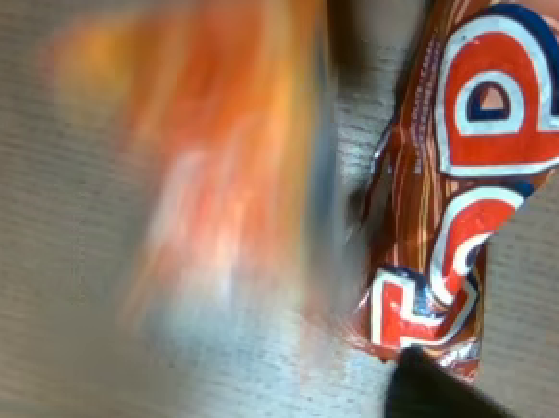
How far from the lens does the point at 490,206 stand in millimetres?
136

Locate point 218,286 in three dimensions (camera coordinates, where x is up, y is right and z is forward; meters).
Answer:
(-0.025, -0.020, 0.202)

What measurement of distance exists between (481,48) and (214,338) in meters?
0.134

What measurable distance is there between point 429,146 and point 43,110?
10.5cm

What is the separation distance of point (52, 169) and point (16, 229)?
0.032 m

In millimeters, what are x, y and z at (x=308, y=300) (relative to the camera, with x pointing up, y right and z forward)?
(-28, 8, 200)

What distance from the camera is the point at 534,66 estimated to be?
124 mm

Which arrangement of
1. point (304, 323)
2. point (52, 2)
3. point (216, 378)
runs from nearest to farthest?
point (52, 2), point (304, 323), point (216, 378)

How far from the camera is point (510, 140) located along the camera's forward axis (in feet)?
0.426

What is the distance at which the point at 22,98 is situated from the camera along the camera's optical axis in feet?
0.553

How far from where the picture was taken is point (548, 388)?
8.18 inches

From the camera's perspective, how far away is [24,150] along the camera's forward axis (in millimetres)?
180

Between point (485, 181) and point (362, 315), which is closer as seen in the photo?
point (485, 181)

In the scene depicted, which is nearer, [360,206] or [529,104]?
[529,104]

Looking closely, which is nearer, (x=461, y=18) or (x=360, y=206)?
(x=461, y=18)

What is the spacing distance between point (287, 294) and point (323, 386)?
1.69 inches

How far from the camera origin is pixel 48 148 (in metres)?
0.178

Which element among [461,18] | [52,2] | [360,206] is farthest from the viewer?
[360,206]

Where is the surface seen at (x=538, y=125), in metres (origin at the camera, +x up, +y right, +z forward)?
(0.016, 0.049, 0.128)

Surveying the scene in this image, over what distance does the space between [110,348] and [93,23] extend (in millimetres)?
126

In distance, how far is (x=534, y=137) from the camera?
129mm

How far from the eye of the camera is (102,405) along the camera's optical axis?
9.91 inches
